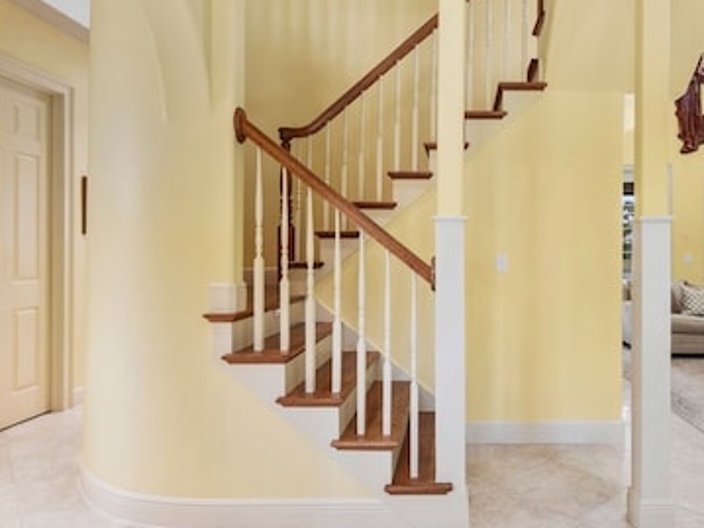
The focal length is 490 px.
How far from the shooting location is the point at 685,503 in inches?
83.0

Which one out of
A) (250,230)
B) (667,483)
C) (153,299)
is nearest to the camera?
(667,483)

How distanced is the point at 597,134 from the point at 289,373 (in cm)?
233

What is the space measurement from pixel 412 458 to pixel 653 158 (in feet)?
5.56

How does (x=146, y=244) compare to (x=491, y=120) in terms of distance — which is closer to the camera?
(x=146, y=244)

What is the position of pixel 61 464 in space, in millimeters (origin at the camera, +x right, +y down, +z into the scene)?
(-1554, 1113, 3189)

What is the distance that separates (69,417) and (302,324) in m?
2.18

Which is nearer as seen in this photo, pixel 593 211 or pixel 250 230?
pixel 593 211

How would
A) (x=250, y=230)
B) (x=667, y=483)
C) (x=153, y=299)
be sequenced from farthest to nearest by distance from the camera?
(x=250, y=230)
(x=153, y=299)
(x=667, y=483)

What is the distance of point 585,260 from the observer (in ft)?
9.70

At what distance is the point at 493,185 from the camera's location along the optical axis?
3.06 m

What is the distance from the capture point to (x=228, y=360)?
90.5 inches

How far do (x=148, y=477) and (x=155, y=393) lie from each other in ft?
1.23

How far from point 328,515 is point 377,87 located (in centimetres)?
268

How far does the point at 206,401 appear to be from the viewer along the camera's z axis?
7.72ft

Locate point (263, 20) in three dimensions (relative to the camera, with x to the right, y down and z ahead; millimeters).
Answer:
(-598, -1799, 3808)

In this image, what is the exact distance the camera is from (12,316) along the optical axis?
12.7 ft

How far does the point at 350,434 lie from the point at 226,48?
1.80 meters

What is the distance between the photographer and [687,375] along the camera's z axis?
14.0ft

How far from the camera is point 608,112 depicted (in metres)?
2.86

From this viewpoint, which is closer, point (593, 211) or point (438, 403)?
point (438, 403)

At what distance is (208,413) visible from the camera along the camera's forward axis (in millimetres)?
2351

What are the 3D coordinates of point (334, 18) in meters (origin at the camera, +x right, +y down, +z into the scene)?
(-0.09, -1.80, 3.67)
